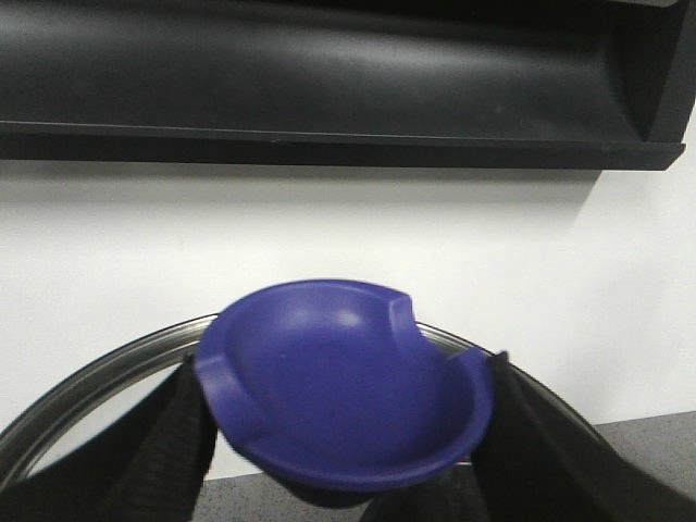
distance the spot at pixel (139, 59) to the spot at pixel (231, 60) (cm) = 5.4
the spot at pixel (349, 58)–the spot at pixel (115, 470) distance (cm) = 33.4
camera range to the spot at pixel (618, 231) (cm) = 51.6
